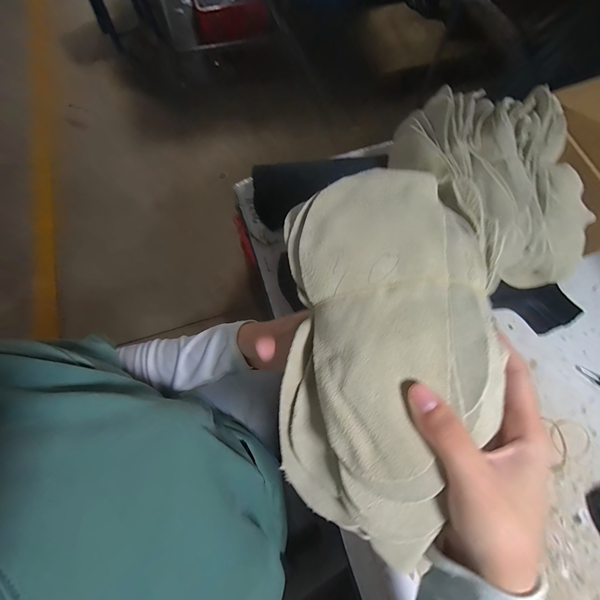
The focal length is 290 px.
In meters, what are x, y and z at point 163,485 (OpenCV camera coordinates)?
(-0.093, 0.127, 0.201)

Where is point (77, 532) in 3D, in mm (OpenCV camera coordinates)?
(-122, 128, 160)

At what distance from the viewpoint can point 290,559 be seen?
0.455 metres

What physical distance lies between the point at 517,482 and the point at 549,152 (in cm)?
34.3

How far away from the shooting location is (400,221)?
0.191m

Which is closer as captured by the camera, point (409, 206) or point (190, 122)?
point (409, 206)

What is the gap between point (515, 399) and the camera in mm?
172

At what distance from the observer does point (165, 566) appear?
0.175m

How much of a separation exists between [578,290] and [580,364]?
0.114 m

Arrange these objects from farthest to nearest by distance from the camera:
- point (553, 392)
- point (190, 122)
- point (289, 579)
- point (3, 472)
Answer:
point (190, 122) → point (289, 579) → point (553, 392) → point (3, 472)

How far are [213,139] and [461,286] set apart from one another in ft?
6.391

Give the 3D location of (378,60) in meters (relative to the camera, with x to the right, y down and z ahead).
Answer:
(0.494, -1.509, 1.841)

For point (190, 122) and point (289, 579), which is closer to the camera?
point (289, 579)

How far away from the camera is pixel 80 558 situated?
156 millimetres

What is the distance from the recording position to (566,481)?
1.100ft

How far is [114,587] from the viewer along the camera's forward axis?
0.156 meters

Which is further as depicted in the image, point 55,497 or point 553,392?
point 553,392

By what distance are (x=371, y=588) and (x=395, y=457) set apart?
252mm

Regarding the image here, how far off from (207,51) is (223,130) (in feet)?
1.835

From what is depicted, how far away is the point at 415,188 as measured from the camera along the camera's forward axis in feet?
0.656

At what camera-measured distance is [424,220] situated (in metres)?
0.187

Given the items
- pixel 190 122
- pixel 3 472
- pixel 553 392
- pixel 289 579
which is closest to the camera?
pixel 3 472

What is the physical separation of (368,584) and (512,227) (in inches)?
15.30
